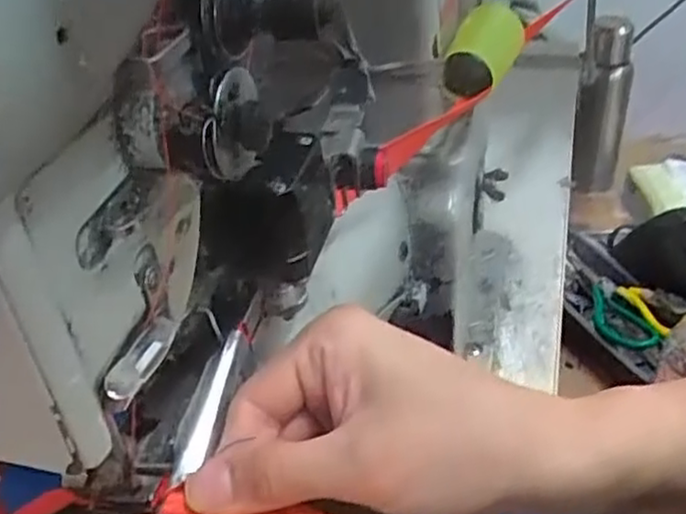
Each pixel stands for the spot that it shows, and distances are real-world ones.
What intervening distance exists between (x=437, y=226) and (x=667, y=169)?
780mm

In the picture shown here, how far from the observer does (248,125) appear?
18.4 centimetres

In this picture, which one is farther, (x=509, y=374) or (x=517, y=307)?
(x=517, y=307)

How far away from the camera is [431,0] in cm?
40.4

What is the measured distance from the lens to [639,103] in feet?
4.267

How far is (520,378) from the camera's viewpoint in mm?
529

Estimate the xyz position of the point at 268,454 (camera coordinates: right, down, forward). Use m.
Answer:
(-0.024, 0.064, 0.235)

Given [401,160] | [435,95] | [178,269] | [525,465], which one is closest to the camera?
[178,269]

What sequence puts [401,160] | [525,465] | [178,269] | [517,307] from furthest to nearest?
[517,307]
[401,160]
[525,465]
[178,269]

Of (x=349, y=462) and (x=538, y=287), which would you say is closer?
(x=349, y=462)

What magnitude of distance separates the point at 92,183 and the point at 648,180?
3.399 ft

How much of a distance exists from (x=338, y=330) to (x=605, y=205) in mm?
971

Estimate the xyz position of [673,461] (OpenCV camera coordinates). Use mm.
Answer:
(124, 77, 268)

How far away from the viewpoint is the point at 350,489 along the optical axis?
0.755 ft

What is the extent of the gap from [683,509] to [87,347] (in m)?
0.240

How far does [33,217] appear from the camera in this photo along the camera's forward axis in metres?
0.152

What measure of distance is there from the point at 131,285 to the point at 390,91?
0.872 ft

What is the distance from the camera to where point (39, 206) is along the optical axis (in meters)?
0.153

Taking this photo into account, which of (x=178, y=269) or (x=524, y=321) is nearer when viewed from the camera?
(x=178, y=269)

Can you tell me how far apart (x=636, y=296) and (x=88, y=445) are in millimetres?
793

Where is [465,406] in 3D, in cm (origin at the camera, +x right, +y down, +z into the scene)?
(4.2, 5.1, 24.6)

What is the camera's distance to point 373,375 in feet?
0.811

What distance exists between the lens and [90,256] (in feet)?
0.571
